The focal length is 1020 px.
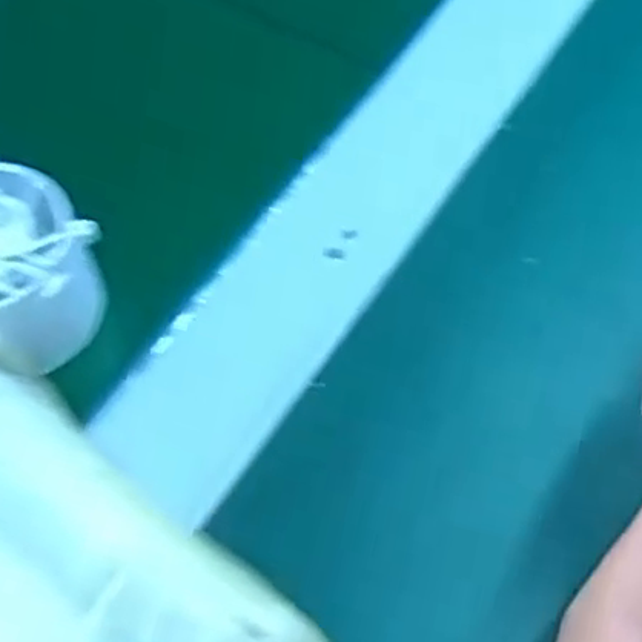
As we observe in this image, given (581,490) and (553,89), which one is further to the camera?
(553,89)

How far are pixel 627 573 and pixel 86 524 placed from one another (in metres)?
0.119

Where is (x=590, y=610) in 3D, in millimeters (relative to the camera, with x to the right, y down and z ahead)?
(48, 51, 177)

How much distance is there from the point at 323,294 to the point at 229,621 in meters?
0.108

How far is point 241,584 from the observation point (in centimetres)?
22.2

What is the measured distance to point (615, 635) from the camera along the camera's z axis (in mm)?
172

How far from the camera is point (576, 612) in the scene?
0.587ft

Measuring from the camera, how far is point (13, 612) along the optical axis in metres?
0.223

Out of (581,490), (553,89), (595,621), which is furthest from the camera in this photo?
(553,89)

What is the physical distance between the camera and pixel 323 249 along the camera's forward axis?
29.5 centimetres

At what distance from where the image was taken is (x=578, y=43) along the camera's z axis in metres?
0.333

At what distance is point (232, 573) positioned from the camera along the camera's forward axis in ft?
0.736

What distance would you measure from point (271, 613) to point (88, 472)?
0.057m

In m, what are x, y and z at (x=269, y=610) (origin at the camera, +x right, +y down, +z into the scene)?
(-0.011, 0.062, 0.216)

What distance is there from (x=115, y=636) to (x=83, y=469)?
1.61 inches

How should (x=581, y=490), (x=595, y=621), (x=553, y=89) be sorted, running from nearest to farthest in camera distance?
1. (x=595, y=621)
2. (x=581, y=490)
3. (x=553, y=89)

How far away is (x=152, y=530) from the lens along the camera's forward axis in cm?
22.9

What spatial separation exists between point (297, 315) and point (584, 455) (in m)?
0.086

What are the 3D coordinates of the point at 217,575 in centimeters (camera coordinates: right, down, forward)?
(-2.3, 5.5, 22.0)

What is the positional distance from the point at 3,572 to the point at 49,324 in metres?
0.073

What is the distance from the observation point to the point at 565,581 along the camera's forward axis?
0.252 meters
